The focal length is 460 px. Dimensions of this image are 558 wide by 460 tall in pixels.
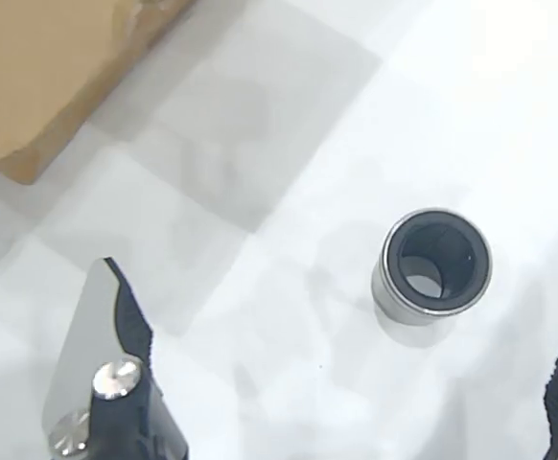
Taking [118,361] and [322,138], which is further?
[322,138]

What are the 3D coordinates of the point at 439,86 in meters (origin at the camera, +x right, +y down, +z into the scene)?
(0.107, -0.098, 0.299)

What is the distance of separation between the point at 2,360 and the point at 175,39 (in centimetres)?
23.2

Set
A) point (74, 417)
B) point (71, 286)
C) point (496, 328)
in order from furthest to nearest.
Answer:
point (71, 286)
point (496, 328)
point (74, 417)

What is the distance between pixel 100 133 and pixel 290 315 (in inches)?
6.88

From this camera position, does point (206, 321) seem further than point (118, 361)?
Yes

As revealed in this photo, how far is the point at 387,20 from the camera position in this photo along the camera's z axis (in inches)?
12.55

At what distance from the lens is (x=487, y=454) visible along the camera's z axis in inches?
9.29

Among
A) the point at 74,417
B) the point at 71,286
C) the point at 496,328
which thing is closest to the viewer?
the point at 74,417

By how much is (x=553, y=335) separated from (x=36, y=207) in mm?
330

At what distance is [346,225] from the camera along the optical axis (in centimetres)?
28.3

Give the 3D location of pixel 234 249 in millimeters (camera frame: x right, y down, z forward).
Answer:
(-28, 13, 290)

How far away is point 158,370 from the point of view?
27.7 centimetres

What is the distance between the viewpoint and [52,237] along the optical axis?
30.8 cm

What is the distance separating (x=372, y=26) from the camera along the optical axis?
1.047 feet

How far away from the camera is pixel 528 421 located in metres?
0.237

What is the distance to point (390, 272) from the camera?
8.00 inches

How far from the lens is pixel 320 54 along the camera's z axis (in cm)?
31.9

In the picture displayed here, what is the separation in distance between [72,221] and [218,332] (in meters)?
0.117

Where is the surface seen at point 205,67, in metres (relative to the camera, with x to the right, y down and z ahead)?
(-0.051, -0.110, 0.328)

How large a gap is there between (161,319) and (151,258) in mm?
38

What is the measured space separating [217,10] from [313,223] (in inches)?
6.89

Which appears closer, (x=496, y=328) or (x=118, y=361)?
(x=118, y=361)
